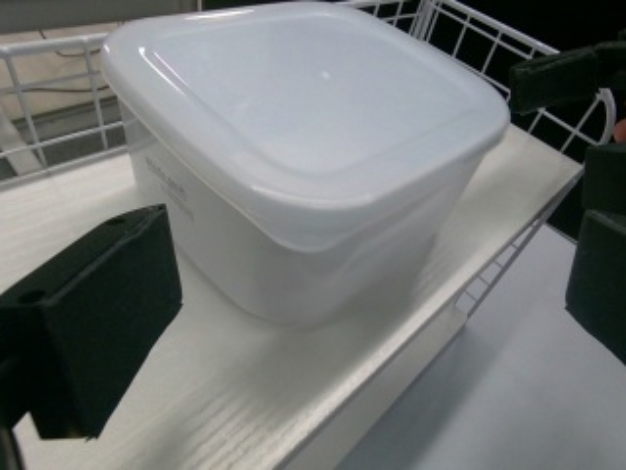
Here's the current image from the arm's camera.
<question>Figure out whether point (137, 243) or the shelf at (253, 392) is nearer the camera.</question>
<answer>point (137, 243)</answer>
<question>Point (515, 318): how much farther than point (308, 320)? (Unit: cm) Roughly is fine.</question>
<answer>27cm</answer>
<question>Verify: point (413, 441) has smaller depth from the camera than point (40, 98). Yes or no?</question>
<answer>yes</answer>
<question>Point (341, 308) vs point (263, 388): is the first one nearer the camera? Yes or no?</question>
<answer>no</answer>
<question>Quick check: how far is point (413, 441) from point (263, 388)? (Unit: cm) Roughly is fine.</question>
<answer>24cm</answer>
